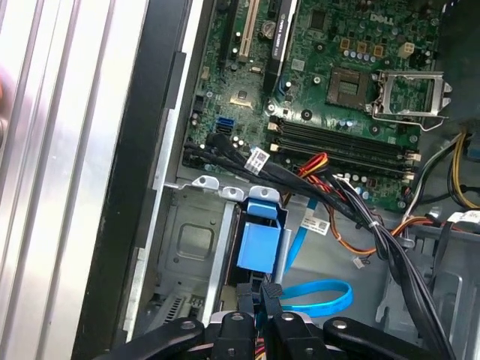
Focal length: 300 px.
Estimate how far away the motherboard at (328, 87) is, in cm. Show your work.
Actual size ≈ 24.2 cm
Edges: (203, 60), (430, 110)
Size in the image = √((430 − 203)² + (110 − 60)²) = 232 px
Distance = focal length × actual size ÷ size in the image = 300 × 24.2 ÷ 232 = 31.3 cm
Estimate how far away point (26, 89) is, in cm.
32.5
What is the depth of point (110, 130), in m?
0.328
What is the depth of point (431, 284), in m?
0.315
